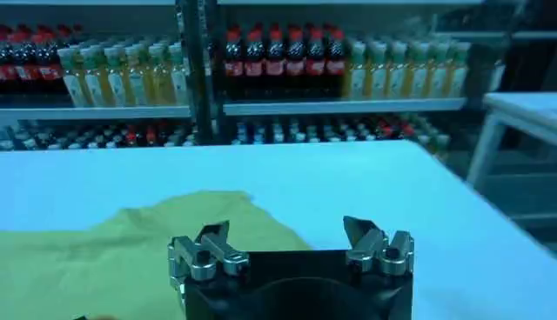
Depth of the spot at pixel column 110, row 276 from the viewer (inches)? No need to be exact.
about 10 in
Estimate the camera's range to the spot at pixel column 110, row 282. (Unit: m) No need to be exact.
about 0.26 m
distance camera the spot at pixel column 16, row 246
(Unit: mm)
about 292 mm
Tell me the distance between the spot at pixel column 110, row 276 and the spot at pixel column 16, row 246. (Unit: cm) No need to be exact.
about 12 cm
